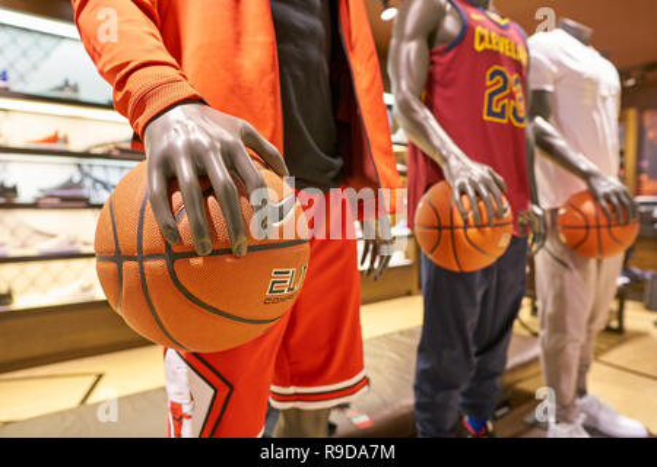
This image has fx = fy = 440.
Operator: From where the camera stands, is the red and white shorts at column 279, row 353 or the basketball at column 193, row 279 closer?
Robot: basketball
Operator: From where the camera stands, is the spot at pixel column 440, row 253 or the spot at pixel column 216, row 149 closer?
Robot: spot at pixel column 216, row 149
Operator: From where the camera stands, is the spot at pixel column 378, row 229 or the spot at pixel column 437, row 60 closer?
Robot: spot at pixel column 378, row 229
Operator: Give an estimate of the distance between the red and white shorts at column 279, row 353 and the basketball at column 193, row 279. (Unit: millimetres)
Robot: 367
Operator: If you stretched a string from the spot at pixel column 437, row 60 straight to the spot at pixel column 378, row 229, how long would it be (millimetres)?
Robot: 456
